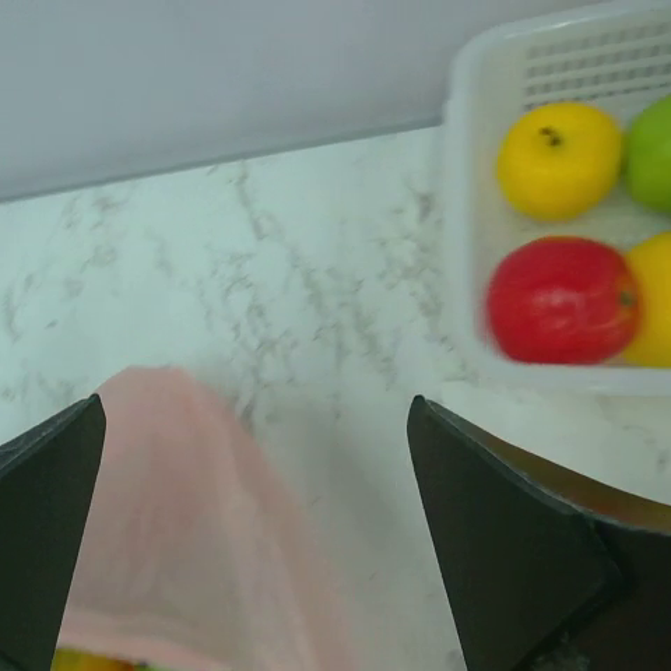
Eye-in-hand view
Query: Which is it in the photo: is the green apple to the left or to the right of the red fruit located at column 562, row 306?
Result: right
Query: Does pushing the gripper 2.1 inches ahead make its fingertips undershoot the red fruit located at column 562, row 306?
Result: yes
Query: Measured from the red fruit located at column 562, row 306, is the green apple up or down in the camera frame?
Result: up
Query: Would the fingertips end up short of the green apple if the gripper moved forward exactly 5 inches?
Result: yes
